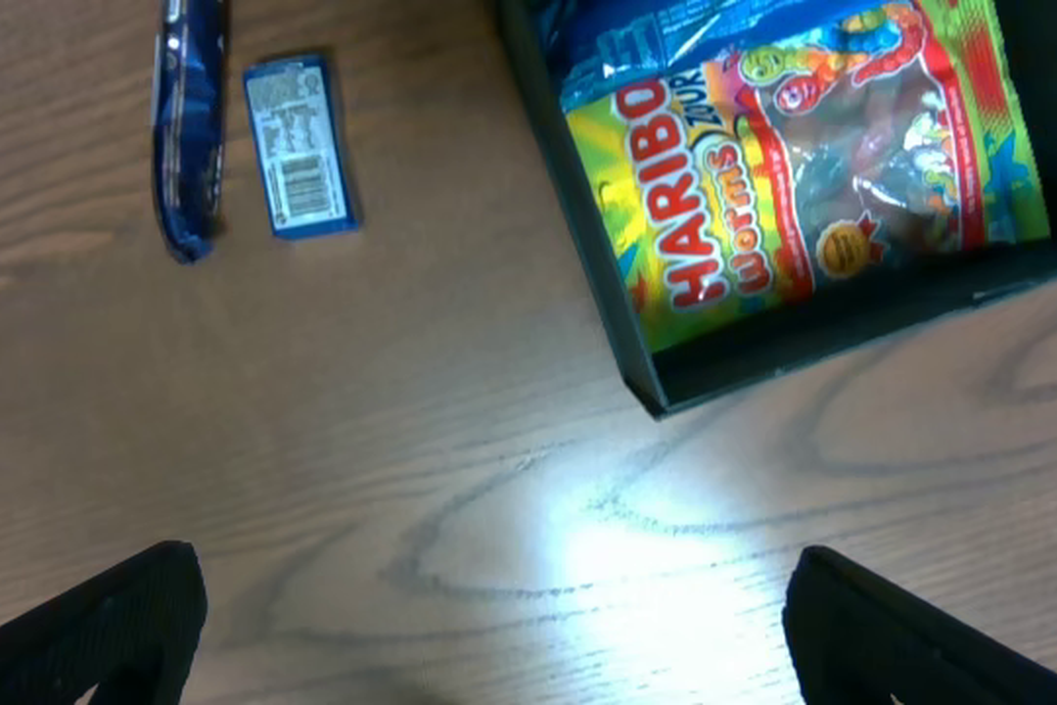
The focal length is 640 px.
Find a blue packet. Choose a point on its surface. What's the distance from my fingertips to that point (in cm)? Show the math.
Where the fingertips would meet: pixel (481, 578), depth ≈ 9.5 cm
Blue packet: pixel (290, 96), depth ≈ 28.5 cm
Forward = object depth − fingertip depth = 28.5 − 9.5 = 19.0 cm
Right of the fingertips ≈ -8.8 cm
Down from the fingertips ≈ -14.9 cm
Straight-line distance = √(forward² + right² + down²) = √(19.0² + (-8.8)² + (-14.9)²) = 25.7 cm
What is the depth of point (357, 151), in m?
0.309
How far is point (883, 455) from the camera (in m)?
0.309
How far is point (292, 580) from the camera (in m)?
0.338
